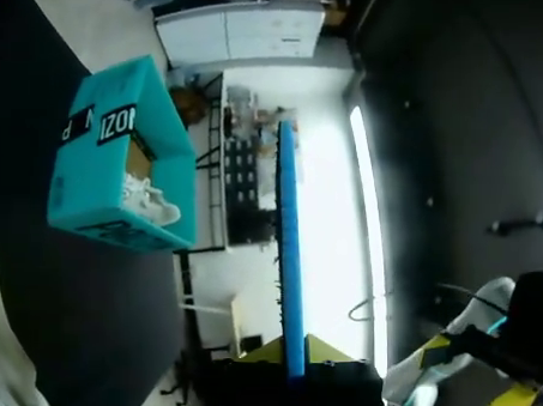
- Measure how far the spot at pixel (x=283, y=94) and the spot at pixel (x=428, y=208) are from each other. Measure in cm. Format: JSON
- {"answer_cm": 267.0}
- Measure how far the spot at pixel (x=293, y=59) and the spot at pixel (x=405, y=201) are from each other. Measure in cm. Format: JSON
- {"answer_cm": 242.2}
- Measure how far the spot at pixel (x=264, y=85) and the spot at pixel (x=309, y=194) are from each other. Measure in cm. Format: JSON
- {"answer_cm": 173.4}
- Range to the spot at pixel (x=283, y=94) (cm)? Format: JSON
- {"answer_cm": 364.9}
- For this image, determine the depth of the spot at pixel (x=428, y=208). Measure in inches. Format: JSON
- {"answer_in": 113.4}
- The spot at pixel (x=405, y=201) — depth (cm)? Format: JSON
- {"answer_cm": 296.0}
